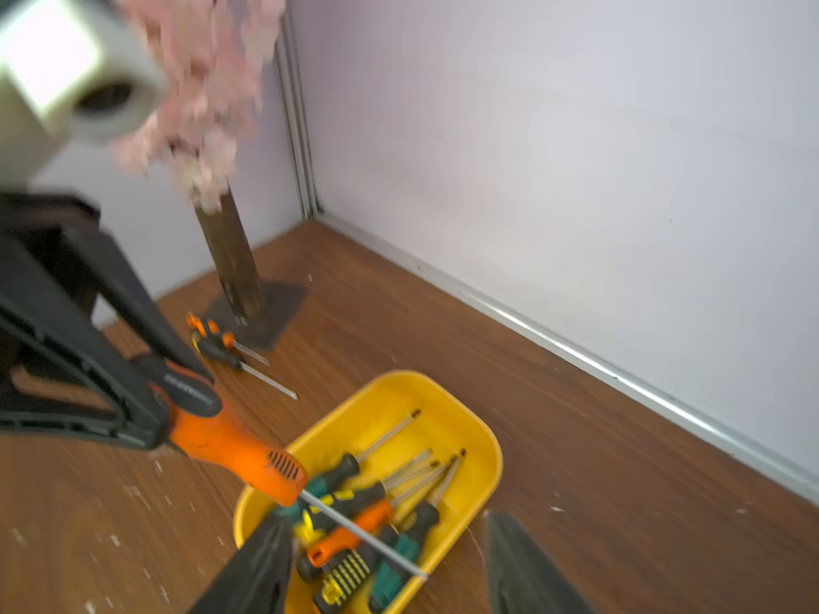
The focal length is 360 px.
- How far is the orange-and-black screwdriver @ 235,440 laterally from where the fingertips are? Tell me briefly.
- 5.7 centimeters to the left, approximately.
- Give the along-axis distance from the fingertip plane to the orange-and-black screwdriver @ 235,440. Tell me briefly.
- The orange-and-black screwdriver @ 235,440 is 5.2 centimeters ahead.
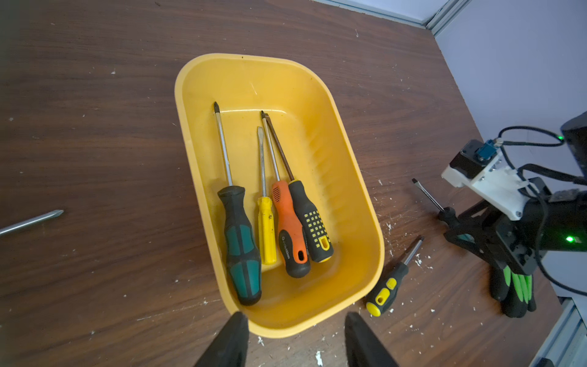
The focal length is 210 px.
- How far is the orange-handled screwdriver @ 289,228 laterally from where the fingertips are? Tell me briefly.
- 0.4 centimeters to the left, approximately.
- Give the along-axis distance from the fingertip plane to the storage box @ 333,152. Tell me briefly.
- The storage box @ 333,152 is 18.3 centimeters ahead.
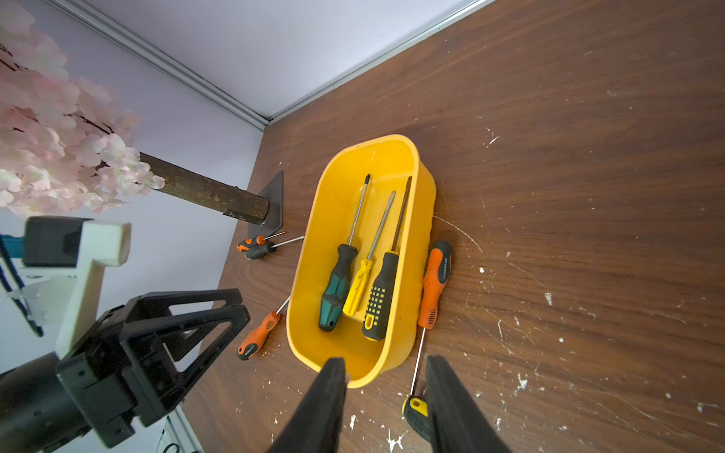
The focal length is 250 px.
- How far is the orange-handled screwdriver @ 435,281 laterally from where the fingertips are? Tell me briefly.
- 6.0 centimeters to the right, approximately.
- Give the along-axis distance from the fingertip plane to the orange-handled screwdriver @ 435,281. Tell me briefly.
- The orange-handled screwdriver @ 435,281 is 14.4 centimeters ahead.
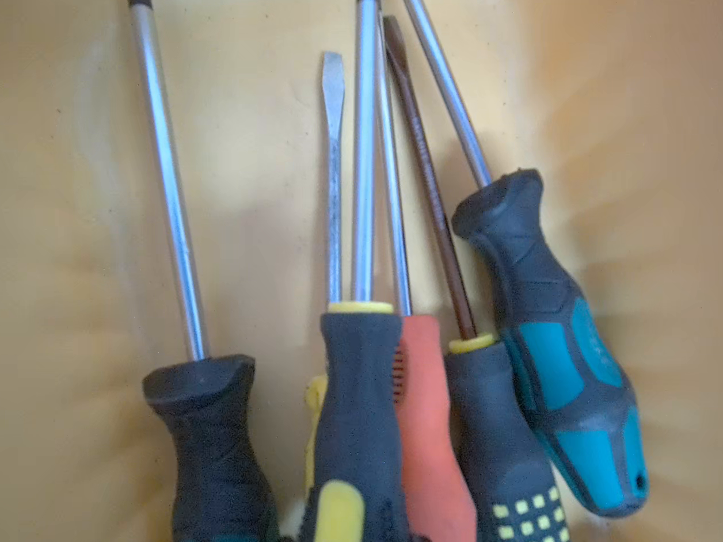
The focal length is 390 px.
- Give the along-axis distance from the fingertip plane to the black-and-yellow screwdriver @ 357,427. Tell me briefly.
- The black-and-yellow screwdriver @ 357,427 is 0.5 centimeters ahead.
